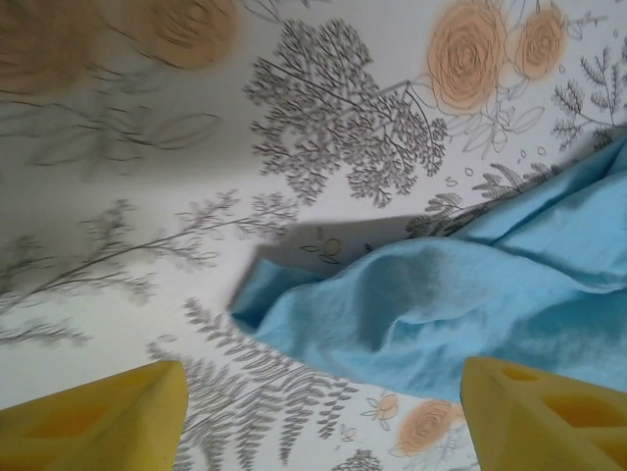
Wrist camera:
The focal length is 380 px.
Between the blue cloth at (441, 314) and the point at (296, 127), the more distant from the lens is the blue cloth at (441, 314).
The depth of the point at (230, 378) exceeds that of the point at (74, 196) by 43mm.
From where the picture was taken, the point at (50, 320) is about 113mm away.
